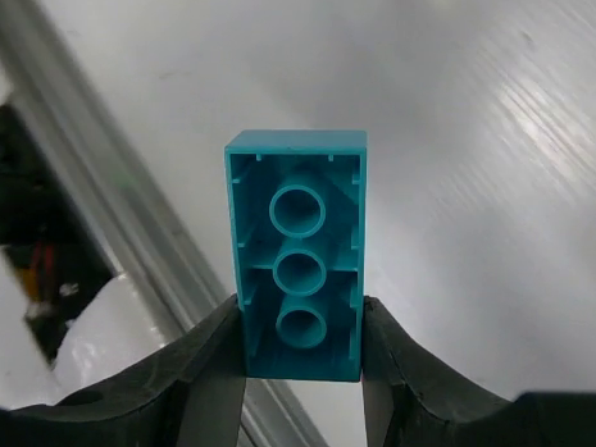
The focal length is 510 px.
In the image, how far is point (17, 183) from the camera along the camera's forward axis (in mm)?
416

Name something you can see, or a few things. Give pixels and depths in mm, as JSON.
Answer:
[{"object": "teal lego", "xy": [298, 252], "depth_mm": 132}, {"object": "rail", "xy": [133, 233], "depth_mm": 409}]

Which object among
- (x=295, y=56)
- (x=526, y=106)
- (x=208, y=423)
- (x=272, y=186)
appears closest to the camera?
(x=208, y=423)

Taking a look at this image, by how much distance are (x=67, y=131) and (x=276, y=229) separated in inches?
14.87

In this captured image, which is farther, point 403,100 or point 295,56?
point 295,56

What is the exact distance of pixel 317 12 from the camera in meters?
0.309

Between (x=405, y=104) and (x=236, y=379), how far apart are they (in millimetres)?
205

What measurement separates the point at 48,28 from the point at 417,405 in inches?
19.31

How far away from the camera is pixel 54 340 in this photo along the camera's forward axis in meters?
0.460

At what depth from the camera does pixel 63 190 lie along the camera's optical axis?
430mm

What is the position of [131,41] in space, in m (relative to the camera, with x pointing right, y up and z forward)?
(-0.126, 0.138, 0.393)

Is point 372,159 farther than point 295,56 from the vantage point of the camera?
No

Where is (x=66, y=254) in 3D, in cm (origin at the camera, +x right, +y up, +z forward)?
(-19.4, -2.6, 42.9)

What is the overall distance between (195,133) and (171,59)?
0.059m

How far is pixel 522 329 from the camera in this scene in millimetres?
252

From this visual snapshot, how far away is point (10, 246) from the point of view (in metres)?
0.428

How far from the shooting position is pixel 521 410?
0.032 meters

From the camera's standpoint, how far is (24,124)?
45.1 centimetres
